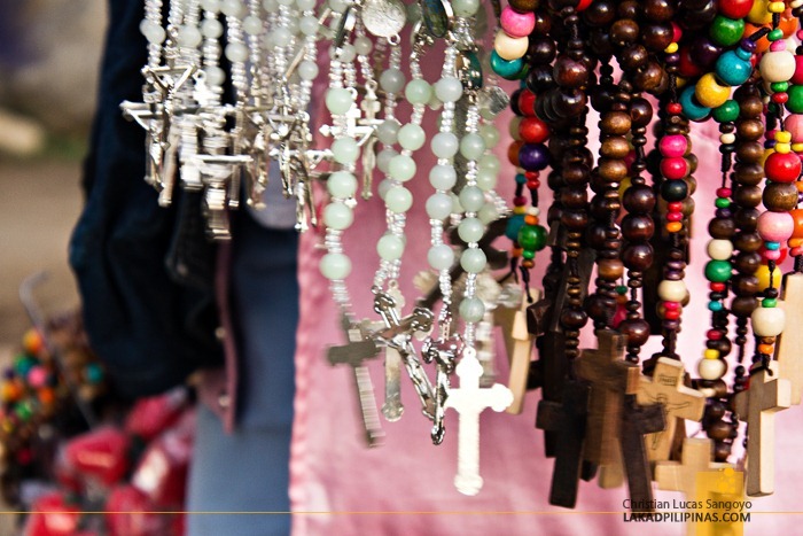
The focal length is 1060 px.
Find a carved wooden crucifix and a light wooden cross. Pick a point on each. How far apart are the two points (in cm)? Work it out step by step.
Carved wooden crucifix: at (762, 426), depth ≈ 32.2 cm
Light wooden cross: at (470, 418), depth ≈ 34.1 cm
Offset in the image plane ≈ 8.7 cm
Depth offset = 34.1 - 32.2 = 1.9 cm
Straight-line distance = sqrt(offset in the image plane^2 + depth offset^2) = sqrt(8.7^2 + 1.9^2) = 8.9 cm
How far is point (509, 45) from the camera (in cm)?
30.9
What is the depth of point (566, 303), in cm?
33.2
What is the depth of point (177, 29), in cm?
34.8
